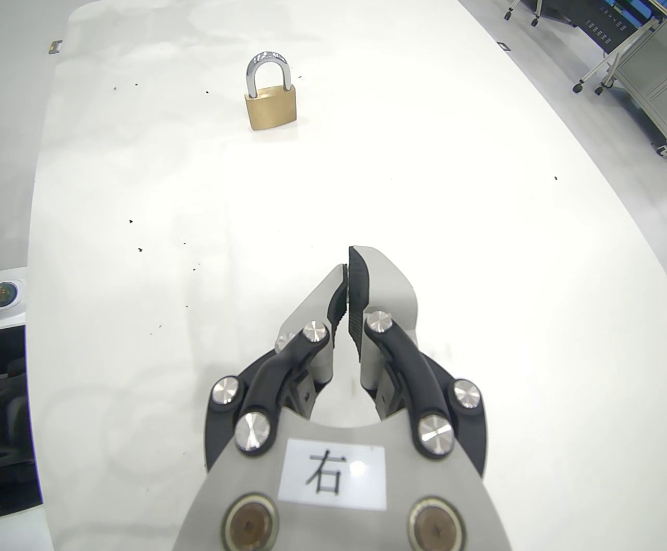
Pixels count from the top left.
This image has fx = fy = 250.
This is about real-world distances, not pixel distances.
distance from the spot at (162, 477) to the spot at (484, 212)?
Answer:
320 mm
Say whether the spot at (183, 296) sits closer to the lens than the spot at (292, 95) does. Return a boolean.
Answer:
true
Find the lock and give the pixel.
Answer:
(271, 106)
